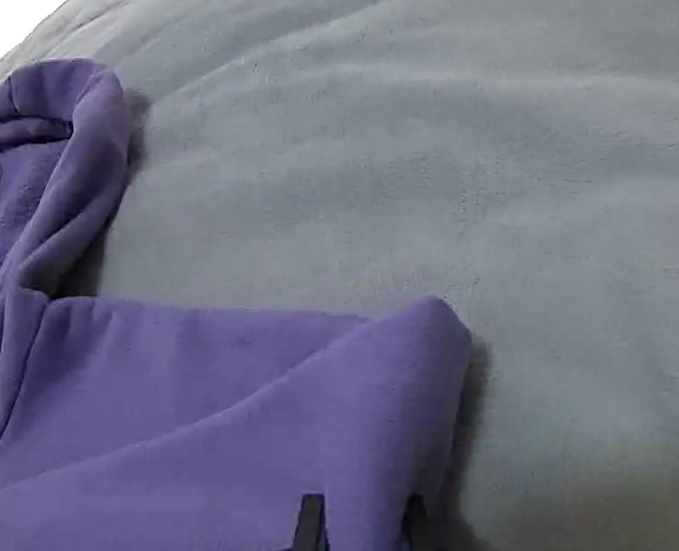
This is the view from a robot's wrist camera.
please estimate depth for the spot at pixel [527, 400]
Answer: 0.123 meters or so.
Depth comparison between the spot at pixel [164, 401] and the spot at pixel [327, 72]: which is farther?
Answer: That would be the spot at pixel [327, 72].
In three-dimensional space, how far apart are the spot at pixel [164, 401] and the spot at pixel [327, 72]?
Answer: It's about 0.171 meters.
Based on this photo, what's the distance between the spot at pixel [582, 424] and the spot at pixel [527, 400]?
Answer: 0.015 meters
